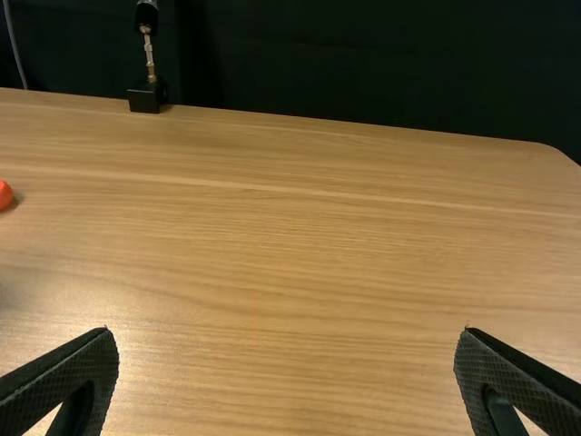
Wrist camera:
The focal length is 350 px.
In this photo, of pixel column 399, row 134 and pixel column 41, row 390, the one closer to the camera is pixel column 41, row 390.
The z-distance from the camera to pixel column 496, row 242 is 0.374m.
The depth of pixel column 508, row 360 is 0.072m.
